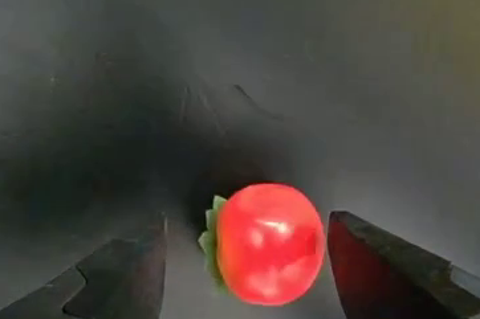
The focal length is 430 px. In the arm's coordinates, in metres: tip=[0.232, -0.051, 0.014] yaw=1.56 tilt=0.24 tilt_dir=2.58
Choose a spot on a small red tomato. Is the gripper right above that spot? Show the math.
Small red tomato: at (271, 242)
Where the gripper would land: (258, 233)
Error right in the image ≈ 0.003 m
Error up in the image ≈ -0.002 m
Image right, in the arm's axes = (cos(yaw), sin(yaw)) = (cos(1.56), sin(1.56)) = (0.011, 1.000)
Image up, in the arm's axes = (-sin(yaw), cos(yaw)) = (-1.000, 0.011)
Move = error right × image right + error up × image up = 0.003 × (0.011, 1.000) + (-0.002) × (-1.000, 0.011) = (0.002, 0.003) m
Goal = tip + move = (0.232, -0.051) + (0.002, 0.003) = (0.234, -0.048) m
Length of the move = √(0.002² + 0.003²) = 0.004 m
Lined up (within 0.02 m)? 0.004 < 0.02, so yes
